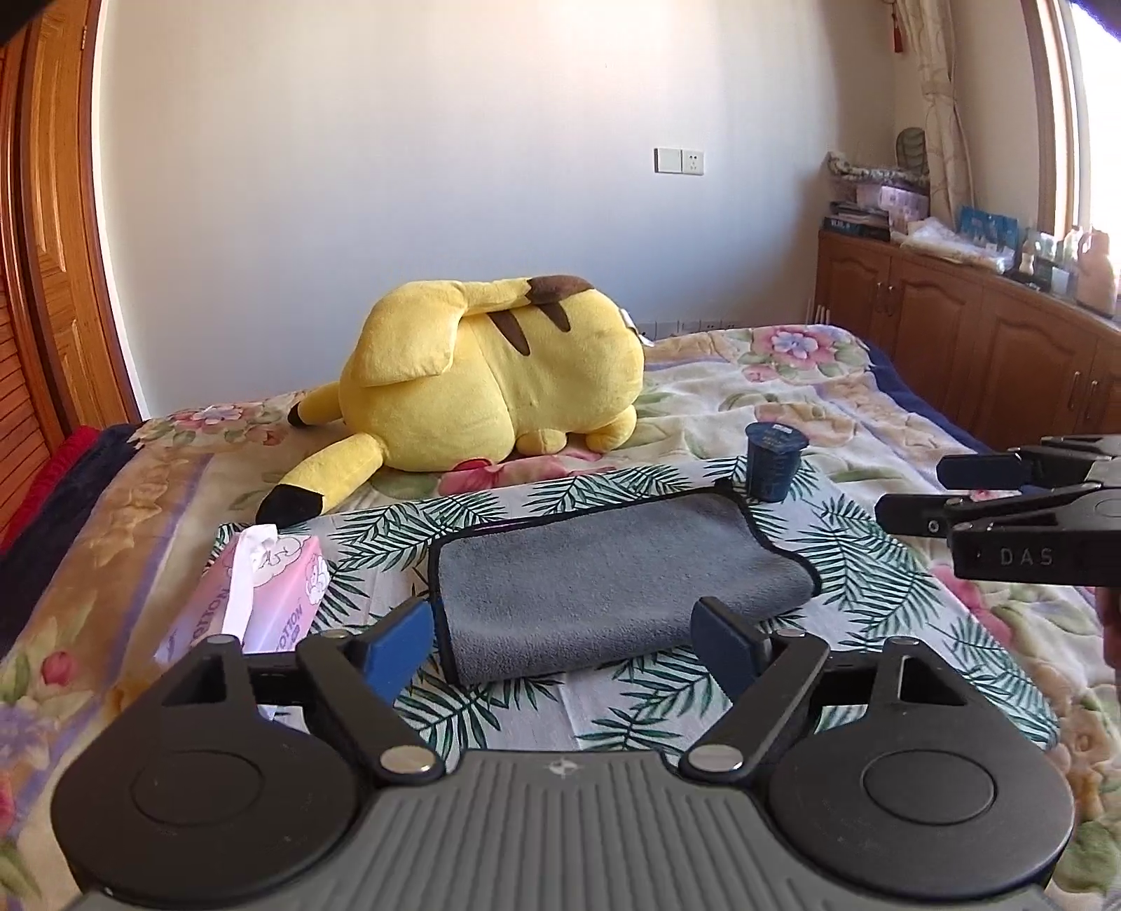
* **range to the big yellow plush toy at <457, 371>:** 57.4cm
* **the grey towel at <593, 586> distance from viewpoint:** 40.1cm
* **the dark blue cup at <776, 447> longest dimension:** 8.3cm
